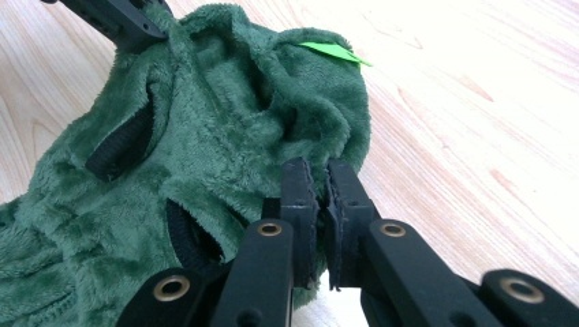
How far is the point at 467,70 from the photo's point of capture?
24.8 centimetres

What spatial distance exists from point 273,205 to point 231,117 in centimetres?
6.0

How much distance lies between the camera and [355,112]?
0.13 meters

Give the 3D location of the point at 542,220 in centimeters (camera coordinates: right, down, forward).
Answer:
(16.9, 3.8, 19.6)

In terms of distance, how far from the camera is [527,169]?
21.1 centimetres

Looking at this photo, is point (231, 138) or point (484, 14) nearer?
point (231, 138)

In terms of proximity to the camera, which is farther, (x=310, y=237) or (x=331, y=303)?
(x=331, y=303)

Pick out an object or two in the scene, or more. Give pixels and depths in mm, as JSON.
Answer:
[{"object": "fleece", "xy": [206, 156], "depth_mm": 124}, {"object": "tag", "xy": [335, 52], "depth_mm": 142}]

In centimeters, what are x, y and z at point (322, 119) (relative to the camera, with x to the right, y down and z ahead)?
(1.4, -1.8, 12.0)

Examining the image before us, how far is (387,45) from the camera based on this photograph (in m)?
0.26

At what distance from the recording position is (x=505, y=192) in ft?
0.67

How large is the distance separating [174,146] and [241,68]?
0.05 meters

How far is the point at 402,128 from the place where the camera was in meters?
0.22

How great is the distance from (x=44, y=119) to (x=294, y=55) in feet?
0.66

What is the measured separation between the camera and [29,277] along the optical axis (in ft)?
0.40

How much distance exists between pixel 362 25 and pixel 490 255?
0.684 feet

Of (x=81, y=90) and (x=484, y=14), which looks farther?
(x=484, y=14)

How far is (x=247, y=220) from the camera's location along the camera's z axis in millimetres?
104
